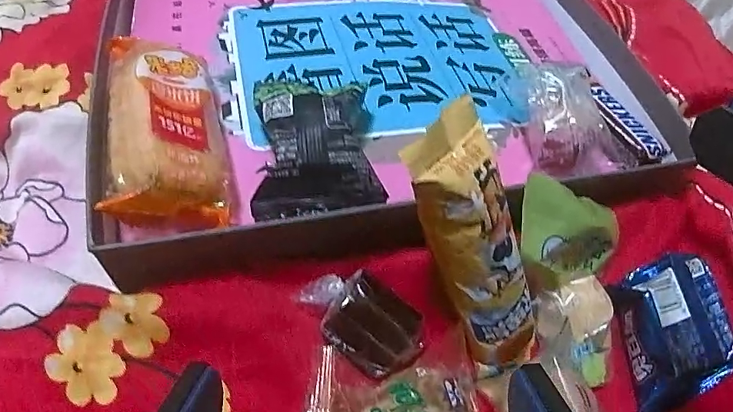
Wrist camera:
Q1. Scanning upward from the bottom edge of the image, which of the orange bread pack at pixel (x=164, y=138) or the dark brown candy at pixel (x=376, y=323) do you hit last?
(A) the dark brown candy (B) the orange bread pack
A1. (B)

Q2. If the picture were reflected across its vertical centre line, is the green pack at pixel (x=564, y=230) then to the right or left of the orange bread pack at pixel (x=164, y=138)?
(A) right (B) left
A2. (B)

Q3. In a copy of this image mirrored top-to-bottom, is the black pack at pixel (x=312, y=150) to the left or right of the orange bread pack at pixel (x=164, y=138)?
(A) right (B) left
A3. (A)

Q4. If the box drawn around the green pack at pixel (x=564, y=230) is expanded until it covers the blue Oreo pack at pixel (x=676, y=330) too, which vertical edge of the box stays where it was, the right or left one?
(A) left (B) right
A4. (A)

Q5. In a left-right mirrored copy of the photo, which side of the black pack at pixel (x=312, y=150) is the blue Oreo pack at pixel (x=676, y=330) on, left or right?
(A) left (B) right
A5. (A)

